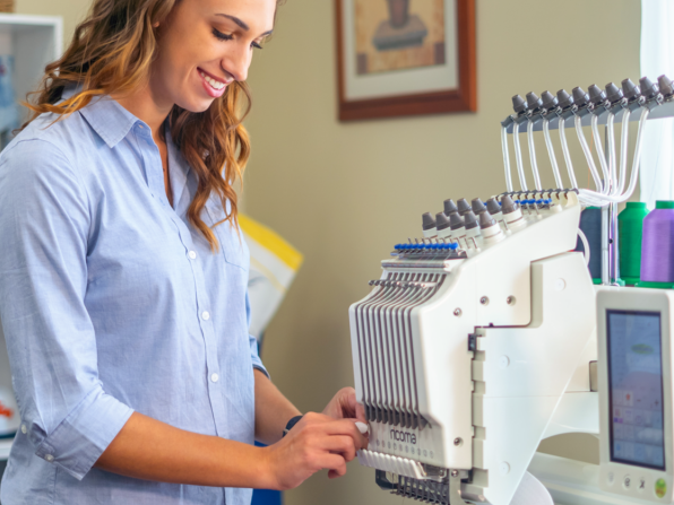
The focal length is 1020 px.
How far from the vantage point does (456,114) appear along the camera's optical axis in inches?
90.5

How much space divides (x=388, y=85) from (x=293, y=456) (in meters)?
1.48

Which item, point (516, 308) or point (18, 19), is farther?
point (18, 19)

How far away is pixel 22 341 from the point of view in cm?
115

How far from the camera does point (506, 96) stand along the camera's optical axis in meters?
2.16

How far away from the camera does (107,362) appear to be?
125cm

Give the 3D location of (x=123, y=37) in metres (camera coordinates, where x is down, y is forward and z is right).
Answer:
(-0.27, 1.27, -0.27)

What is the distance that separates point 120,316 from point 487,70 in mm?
1231

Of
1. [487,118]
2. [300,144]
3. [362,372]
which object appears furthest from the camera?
[300,144]

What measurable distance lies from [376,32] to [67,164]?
4.97ft

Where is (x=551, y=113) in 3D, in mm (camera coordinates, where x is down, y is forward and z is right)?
(-187, 1373, 288)

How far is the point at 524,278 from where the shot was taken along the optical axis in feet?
3.95

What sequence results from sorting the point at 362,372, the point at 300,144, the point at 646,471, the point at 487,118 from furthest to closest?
the point at 300,144 → the point at 487,118 → the point at 362,372 → the point at 646,471

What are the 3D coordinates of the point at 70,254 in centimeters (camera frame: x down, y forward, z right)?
(0, 116, -31)

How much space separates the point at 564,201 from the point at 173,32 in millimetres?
538

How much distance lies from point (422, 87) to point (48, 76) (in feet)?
3.94

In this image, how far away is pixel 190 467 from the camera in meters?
1.19

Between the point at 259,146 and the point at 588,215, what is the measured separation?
1.86m

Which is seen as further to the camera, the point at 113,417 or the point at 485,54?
the point at 485,54

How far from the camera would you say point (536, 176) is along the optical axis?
4.42 ft

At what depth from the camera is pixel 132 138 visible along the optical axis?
1.32 m

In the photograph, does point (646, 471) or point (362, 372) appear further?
point (362, 372)

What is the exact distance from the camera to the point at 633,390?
3.57ft
